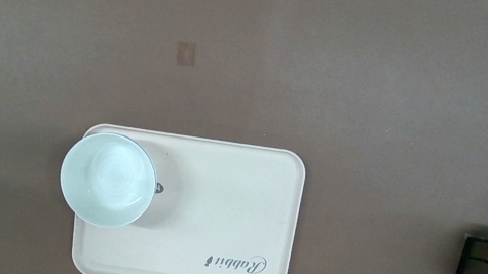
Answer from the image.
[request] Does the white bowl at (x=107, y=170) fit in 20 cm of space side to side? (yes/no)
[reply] Yes.
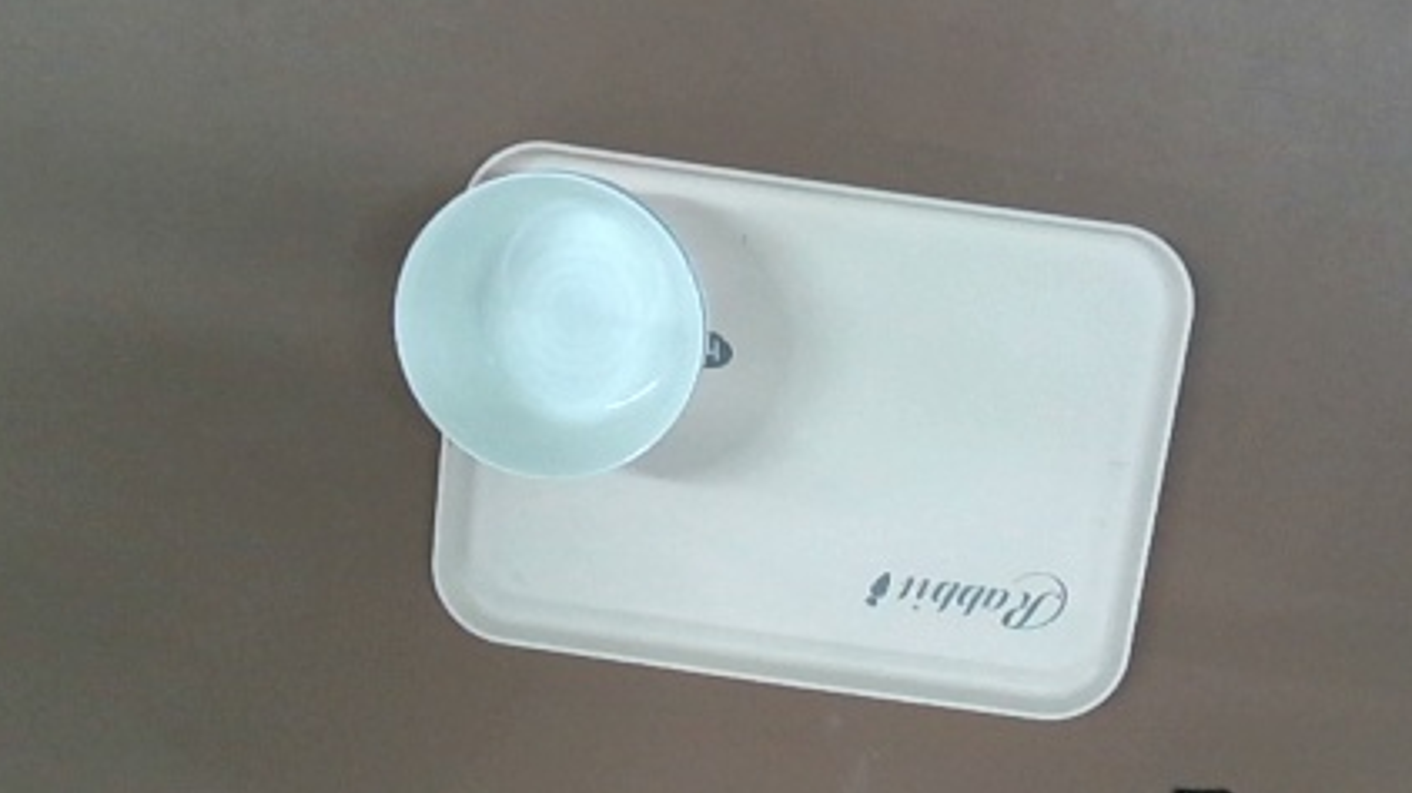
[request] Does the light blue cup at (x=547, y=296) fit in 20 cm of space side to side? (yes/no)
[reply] Yes.
